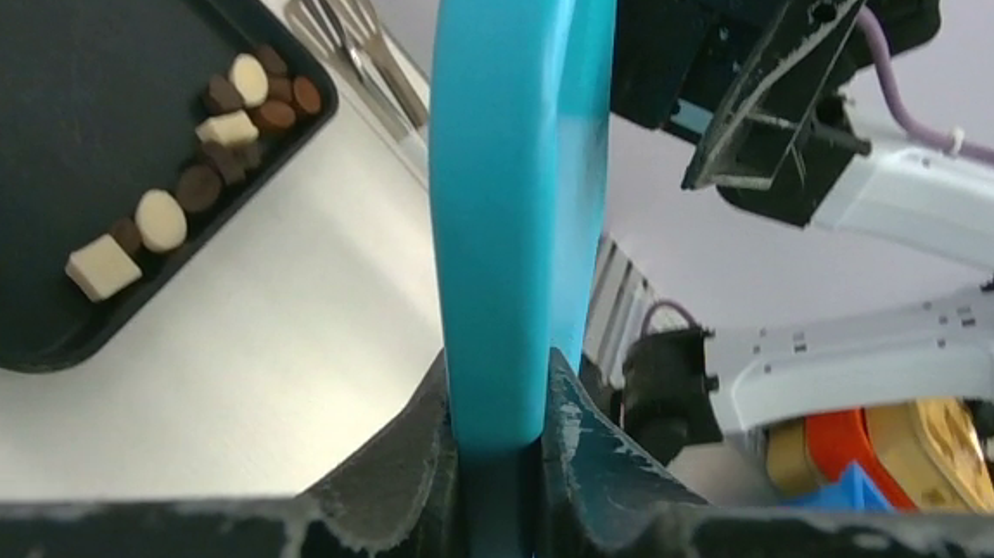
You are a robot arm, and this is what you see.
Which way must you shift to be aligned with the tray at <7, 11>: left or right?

For the tray at <7, 11>, it's left.

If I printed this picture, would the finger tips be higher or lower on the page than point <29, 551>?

In the picture, the finger tips appear higher than point <29, 551>.

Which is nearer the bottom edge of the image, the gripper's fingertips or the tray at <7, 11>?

The gripper's fingertips are nearer the bottom of the image than the tray at <7, 11>.

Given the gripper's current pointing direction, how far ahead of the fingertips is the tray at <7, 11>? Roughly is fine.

Around 12 in forward.

